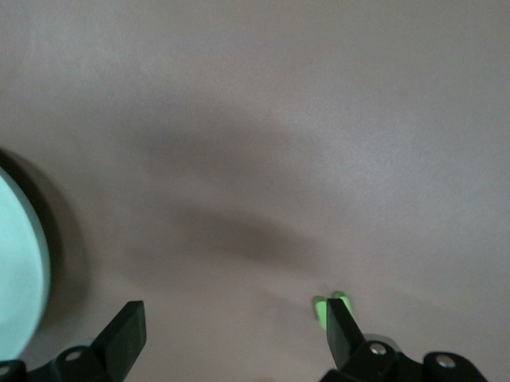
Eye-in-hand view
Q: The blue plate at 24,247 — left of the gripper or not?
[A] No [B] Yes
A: B
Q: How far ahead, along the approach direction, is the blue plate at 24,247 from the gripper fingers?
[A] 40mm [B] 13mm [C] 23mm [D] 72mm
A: D
